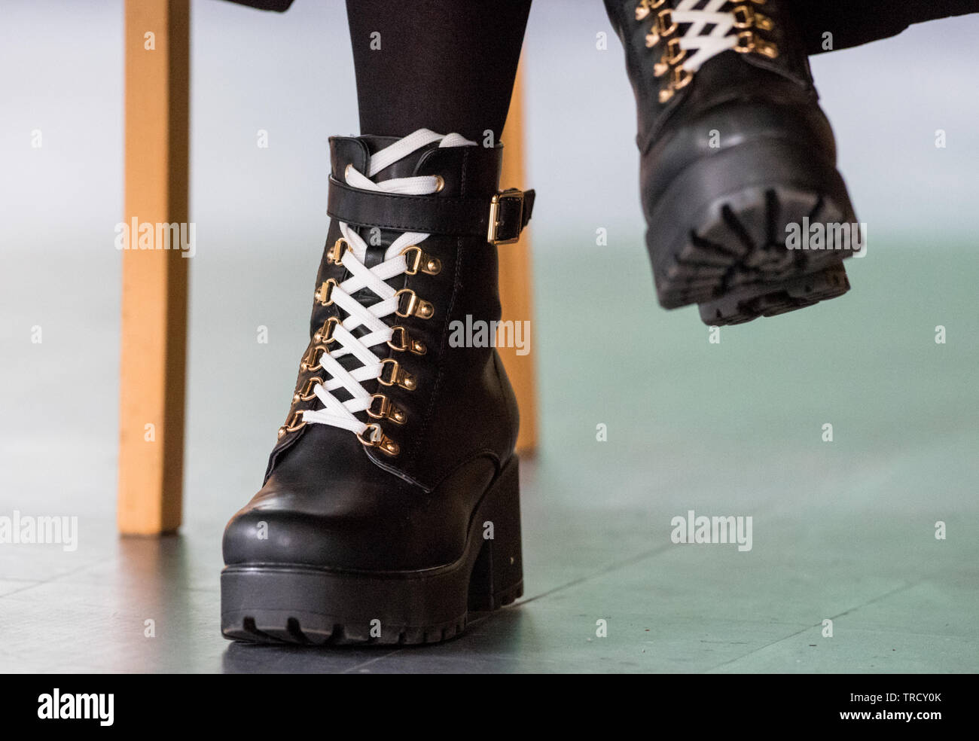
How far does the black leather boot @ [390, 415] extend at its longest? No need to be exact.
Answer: Looks like 10 in.
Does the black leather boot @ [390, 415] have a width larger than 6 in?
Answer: No.
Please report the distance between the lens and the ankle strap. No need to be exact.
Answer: The depth is 34 in.
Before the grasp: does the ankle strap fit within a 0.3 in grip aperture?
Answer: No.
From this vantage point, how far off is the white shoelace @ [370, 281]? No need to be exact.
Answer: About 34 in from the camera.
